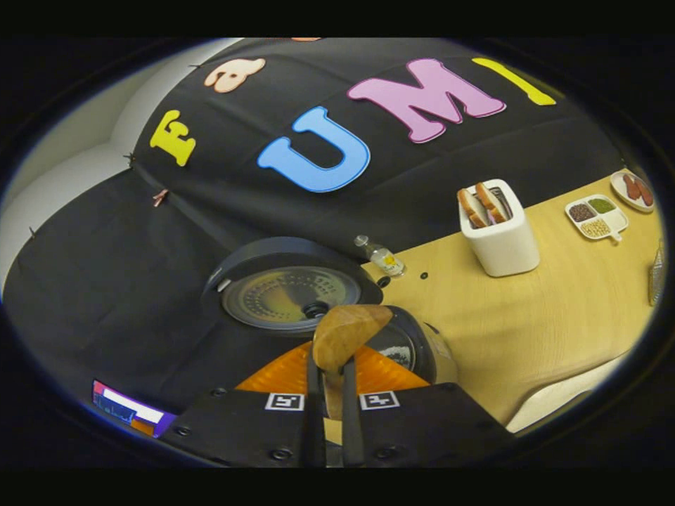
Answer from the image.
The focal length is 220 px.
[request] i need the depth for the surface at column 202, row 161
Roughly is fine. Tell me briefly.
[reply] Its depth is about 600 millimetres.
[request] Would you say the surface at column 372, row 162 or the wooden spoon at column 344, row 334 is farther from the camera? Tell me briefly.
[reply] The surface at column 372, row 162 is further away.
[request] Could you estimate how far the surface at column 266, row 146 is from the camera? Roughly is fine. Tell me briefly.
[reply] The surface at column 266, row 146 sits about 589 millimetres away.
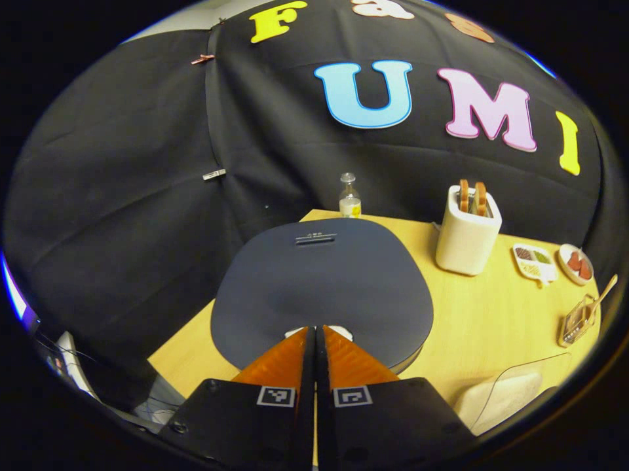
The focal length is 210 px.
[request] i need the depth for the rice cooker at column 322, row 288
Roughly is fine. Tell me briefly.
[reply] Its depth is about 198 millimetres.
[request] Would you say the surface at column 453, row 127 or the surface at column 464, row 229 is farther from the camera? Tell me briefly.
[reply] The surface at column 453, row 127 is further away.
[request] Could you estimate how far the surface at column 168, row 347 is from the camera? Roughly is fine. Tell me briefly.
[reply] The surface at column 168, row 347 sits about 315 millimetres away.
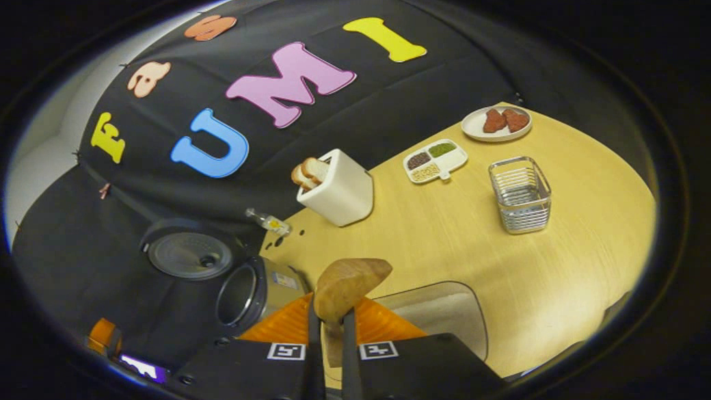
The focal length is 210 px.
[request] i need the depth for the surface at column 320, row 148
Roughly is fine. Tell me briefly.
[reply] Its depth is about 720 millimetres.
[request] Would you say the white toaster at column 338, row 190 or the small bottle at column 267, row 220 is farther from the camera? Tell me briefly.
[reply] The small bottle is further away.
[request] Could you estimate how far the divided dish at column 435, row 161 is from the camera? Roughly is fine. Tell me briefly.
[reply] The divided dish at column 435, row 161 sits about 487 millimetres away.
